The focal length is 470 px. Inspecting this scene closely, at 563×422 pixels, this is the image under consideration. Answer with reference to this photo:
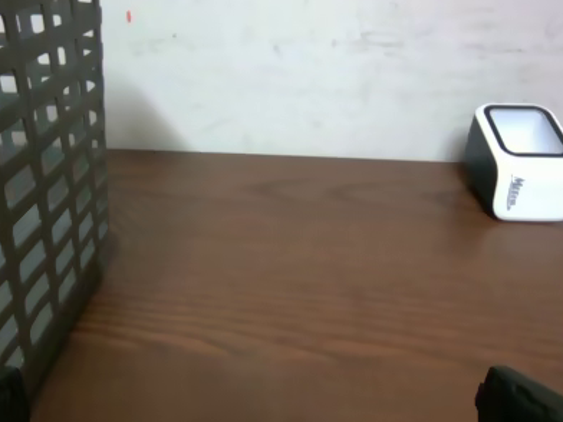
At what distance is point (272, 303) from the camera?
1.216 ft

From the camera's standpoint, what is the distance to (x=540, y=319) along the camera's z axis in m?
0.369

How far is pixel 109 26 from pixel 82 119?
323 mm

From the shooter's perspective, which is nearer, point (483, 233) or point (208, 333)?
point (208, 333)

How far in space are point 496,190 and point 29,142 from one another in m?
0.430

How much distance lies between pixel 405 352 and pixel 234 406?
12.7cm

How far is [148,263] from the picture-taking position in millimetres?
410

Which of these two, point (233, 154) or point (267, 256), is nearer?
point (267, 256)

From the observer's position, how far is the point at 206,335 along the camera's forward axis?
0.337 m

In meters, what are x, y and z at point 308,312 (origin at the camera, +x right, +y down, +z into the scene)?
(0.020, 0.079, 0.364)

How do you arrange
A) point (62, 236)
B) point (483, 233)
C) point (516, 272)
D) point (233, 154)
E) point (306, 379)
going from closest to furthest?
point (62, 236) < point (306, 379) < point (516, 272) < point (483, 233) < point (233, 154)

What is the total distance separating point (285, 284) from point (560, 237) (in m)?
0.288

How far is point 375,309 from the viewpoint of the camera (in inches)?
14.56

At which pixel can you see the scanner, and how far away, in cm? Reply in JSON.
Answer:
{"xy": [526, 181], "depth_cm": 47.9}

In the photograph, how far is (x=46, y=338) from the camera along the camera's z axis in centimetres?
27.8

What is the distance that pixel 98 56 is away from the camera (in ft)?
1.028

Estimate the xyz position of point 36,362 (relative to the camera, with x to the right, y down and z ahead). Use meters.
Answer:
(-0.150, 0.092, 0.271)

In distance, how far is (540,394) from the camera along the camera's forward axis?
0.260 ft
